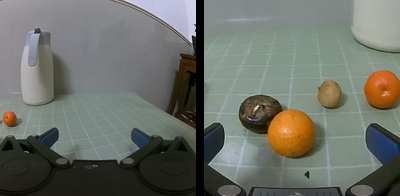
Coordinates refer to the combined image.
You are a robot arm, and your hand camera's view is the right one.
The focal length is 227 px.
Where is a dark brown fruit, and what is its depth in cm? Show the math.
Location: (259, 113)
Edges: (245, 126), (270, 96)
Apparent size = sqrt((270 - 245)^2 + (126 - 96)^2) = 39 px
Real size ≈ 3.5 cm
Distance from the camera = focal length * real size / apparent size = 227 * 3.5 / 39 = 20.4 cm
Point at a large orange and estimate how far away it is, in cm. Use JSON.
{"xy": [291, 133], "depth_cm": 15.9}
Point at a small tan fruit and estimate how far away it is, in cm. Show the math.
Location: (328, 93)
Edges: (327, 108), (332, 80)
Apparent size = sqrt((332 - 327)^2 + (108 - 80)^2) = 28 px
Real size ≈ 2.8 cm
Distance from the camera = focal length * real size / apparent size = 227 * 2.8 / 28 = 22.7 cm
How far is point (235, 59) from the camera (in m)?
0.328
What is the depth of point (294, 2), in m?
0.422
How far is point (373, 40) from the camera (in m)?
0.322
